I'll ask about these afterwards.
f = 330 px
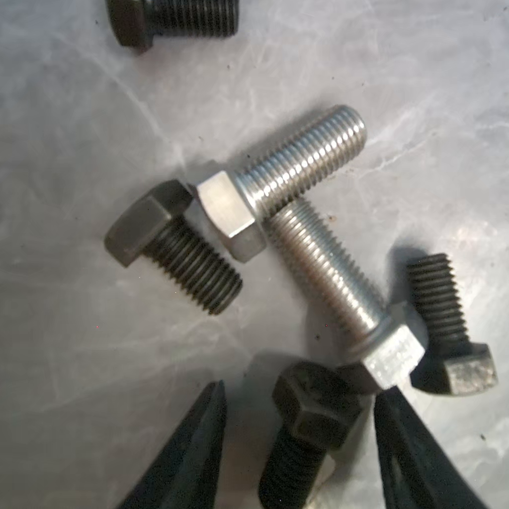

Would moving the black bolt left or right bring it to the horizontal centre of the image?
right
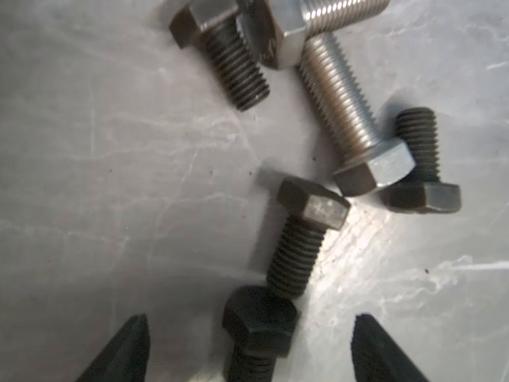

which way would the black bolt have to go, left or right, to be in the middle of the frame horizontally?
left
